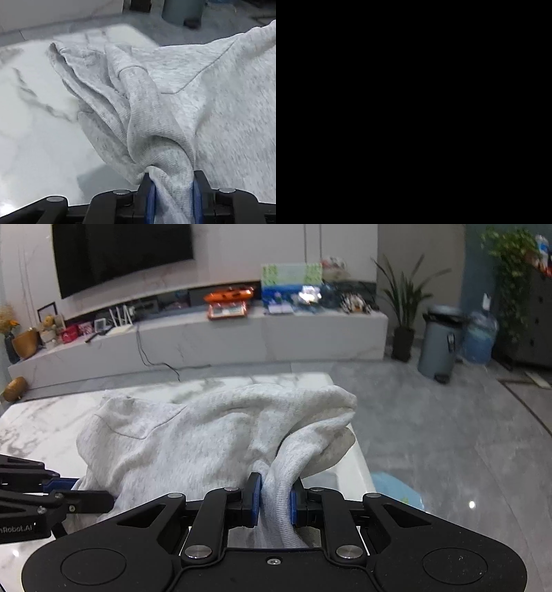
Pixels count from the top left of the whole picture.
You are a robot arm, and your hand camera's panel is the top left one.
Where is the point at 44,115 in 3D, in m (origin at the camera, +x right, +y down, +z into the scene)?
(-0.111, 0.005, 0.350)

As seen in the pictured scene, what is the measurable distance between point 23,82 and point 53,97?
0.057 meters

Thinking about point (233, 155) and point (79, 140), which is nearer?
point (233, 155)

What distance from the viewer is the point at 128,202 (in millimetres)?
103

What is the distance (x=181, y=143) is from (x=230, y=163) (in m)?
0.029

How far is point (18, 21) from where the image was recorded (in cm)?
132.7

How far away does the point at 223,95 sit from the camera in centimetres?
16.8

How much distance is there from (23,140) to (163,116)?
215 mm

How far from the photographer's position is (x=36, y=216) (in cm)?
8.8

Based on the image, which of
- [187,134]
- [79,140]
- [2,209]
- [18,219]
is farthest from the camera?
[79,140]

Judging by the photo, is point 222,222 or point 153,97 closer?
point 222,222

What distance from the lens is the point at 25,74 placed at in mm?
412

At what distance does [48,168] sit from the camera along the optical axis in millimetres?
288

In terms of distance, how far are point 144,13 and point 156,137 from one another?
1.623 m

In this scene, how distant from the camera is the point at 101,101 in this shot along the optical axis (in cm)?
16.8

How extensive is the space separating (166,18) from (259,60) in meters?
1.506

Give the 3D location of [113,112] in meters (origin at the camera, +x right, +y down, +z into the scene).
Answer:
(-0.013, 0.000, 0.165)

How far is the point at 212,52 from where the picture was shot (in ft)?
0.604

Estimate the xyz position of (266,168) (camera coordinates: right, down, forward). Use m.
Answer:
(0.067, 0.031, 0.149)

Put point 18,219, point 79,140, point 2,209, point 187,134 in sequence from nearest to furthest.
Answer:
point 18,219 < point 187,134 < point 2,209 < point 79,140

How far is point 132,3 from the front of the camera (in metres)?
1.631

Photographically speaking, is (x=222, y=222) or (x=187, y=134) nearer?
(x=222, y=222)

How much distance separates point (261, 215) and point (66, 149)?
0.839ft
